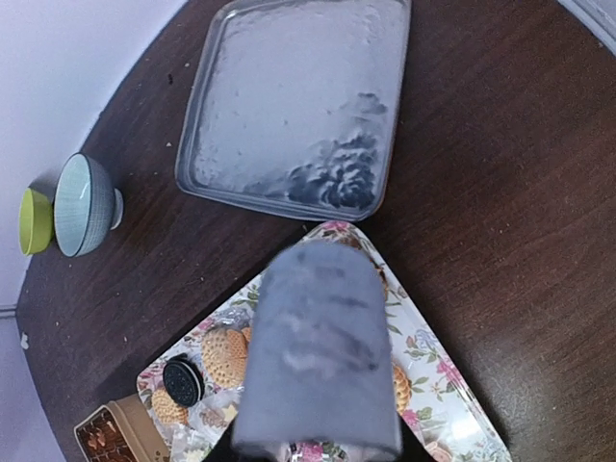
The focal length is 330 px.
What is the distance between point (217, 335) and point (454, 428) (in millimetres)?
184

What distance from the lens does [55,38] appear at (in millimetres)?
260

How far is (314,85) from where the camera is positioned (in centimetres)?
22.1

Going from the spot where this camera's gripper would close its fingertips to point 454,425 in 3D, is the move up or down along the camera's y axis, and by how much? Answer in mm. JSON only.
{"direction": "down", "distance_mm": 69}

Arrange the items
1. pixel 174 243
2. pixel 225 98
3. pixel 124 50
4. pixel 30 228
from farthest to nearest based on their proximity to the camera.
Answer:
pixel 30 228
pixel 124 50
pixel 174 243
pixel 225 98

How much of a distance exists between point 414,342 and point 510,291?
2.58 inches

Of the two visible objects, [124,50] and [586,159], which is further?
[124,50]

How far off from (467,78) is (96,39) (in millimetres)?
412

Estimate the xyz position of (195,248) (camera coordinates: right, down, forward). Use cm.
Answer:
(-10.1, 1.7, 26.9)

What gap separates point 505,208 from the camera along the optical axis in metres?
0.17

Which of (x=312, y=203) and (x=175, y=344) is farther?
(x=175, y=344)

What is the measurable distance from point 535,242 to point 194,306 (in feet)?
0.86

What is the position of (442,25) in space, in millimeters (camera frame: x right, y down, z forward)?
(89, -140, 183)

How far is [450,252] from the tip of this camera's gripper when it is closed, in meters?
0.13

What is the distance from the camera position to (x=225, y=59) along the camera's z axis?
262 mm

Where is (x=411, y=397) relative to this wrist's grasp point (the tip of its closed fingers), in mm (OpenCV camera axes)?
(59, 49, 85)

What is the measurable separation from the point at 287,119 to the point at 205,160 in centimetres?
8.3

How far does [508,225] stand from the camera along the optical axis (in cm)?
16.6

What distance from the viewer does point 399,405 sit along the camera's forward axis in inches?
6.98

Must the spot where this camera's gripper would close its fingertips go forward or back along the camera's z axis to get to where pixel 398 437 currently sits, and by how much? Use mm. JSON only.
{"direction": "back", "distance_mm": 29}

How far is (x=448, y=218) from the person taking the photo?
0.598 feet

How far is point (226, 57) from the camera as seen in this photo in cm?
26.2

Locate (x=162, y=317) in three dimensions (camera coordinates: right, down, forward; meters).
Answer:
(-0.147, 0.086, 0.289)

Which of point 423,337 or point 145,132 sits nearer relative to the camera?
point 423,337

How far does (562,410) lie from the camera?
14.0cm

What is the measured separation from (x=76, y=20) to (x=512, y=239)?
476 mm

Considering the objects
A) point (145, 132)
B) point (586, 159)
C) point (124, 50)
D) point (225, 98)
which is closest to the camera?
point (586, 159)
